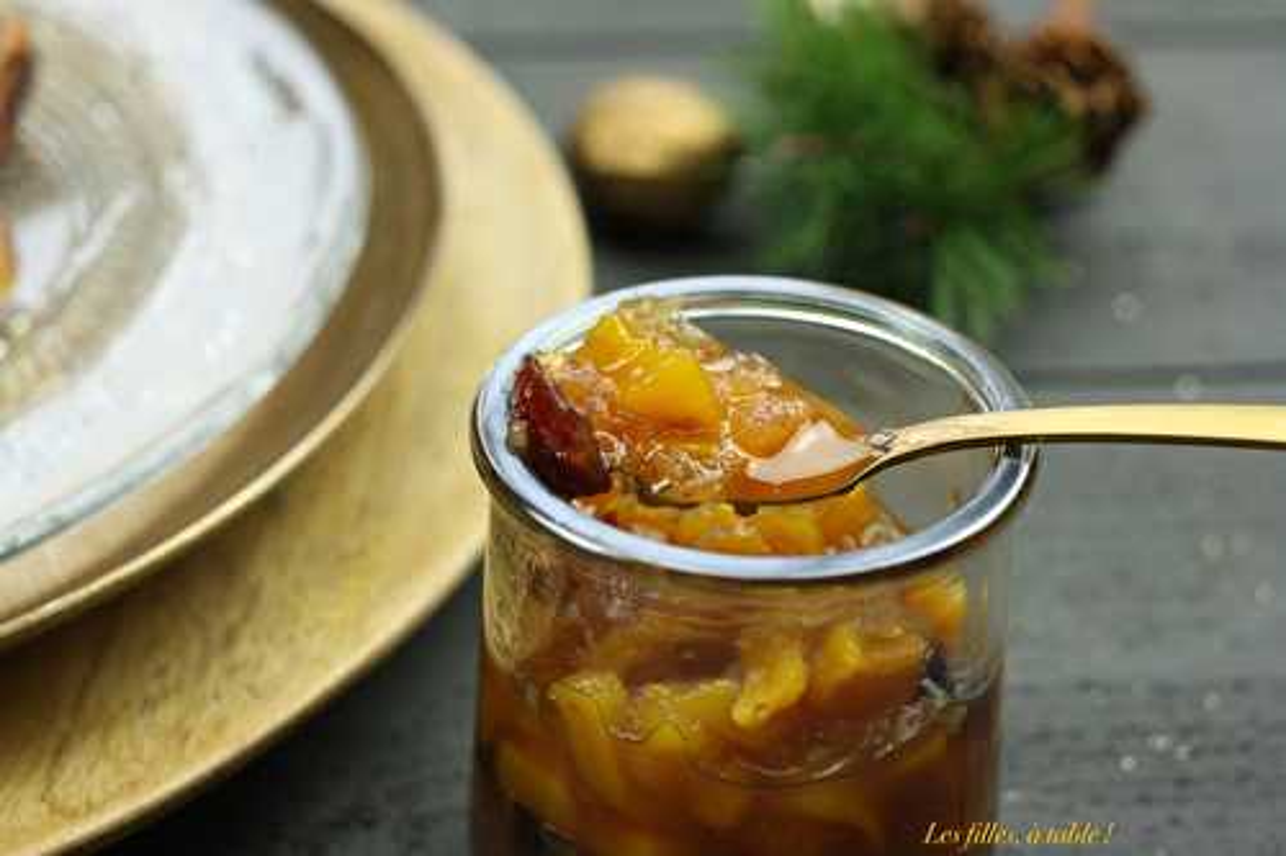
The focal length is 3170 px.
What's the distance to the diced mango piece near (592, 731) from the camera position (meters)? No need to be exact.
about 0.42 metres

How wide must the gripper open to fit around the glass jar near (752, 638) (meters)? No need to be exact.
about 0.09 metres

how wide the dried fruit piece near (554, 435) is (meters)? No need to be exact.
about 0.01 metres

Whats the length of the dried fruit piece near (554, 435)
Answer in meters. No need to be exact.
about 0.02 metres

